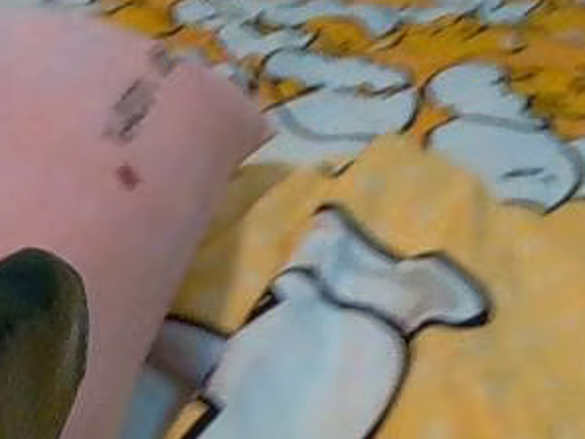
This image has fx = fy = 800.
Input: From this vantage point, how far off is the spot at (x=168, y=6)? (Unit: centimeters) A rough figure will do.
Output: 90 cm
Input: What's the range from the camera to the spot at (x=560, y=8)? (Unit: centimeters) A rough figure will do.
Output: 99 cm
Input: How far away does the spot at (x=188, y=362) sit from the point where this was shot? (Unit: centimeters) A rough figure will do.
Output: 35 cm
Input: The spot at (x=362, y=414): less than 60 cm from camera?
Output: yes
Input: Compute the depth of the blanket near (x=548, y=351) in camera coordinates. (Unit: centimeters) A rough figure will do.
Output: 33 cm
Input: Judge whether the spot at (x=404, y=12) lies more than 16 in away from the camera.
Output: yes
